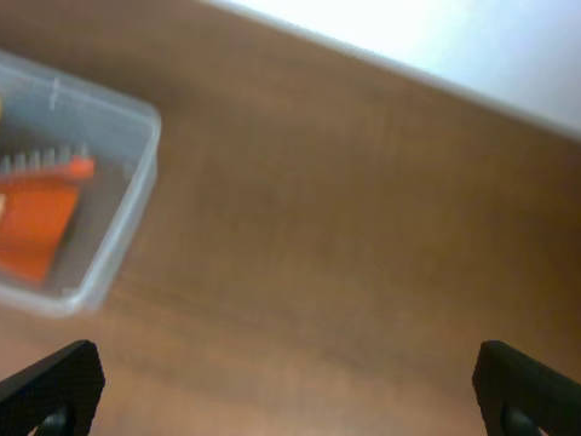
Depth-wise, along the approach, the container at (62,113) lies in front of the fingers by 326 millimetres.
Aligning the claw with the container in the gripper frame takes 224 millimetres to the left and 3 millimetres up.
